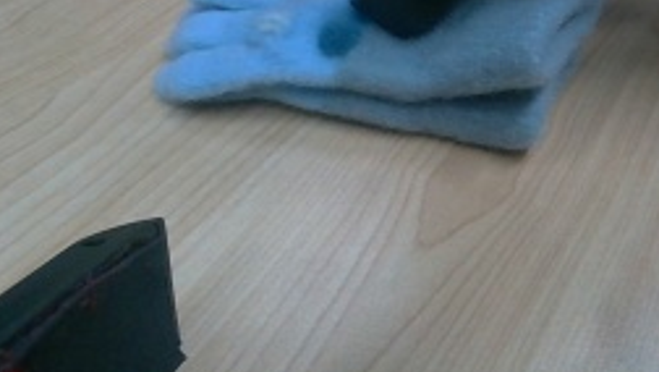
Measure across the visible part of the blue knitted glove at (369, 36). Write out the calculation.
Real span ≈ 12.6 cm
Edges: (191, 11), (569, 66)
Span in pixels = √((569 - 191)² + (66 - 11)²) = 382 px
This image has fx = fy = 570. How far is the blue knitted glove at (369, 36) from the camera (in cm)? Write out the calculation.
Depth = focal length × real span / span in pixels = 570 × 12.6 / 382 = 18.8 cm
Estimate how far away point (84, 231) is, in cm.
14.6
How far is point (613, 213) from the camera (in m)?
0.16
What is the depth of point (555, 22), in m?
0.16
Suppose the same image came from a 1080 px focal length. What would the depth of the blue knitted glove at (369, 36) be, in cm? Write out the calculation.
Depth = focal length × real span / span in pixels = 1080 × 12.6 / 382 = 35.6 cm
